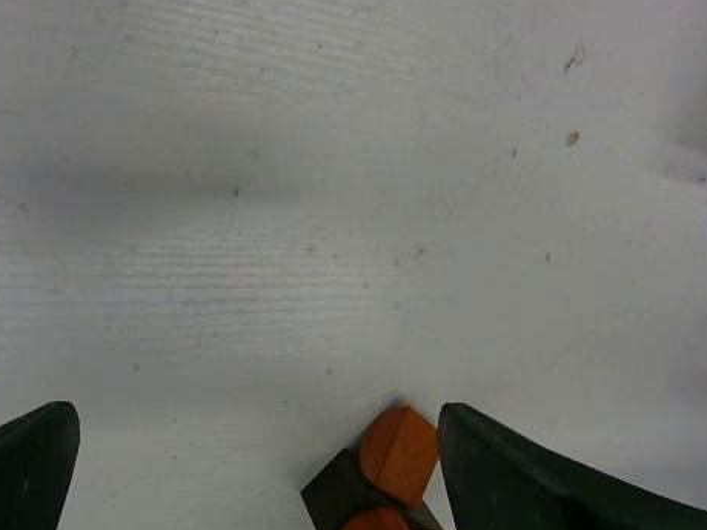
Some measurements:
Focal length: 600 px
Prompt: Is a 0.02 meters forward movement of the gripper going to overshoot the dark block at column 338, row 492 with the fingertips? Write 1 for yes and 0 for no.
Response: 0

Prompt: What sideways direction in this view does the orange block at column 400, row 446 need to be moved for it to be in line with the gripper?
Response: left

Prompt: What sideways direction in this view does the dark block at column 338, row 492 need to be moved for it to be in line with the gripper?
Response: left

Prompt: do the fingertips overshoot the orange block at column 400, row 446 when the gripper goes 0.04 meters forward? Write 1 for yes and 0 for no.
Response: 0

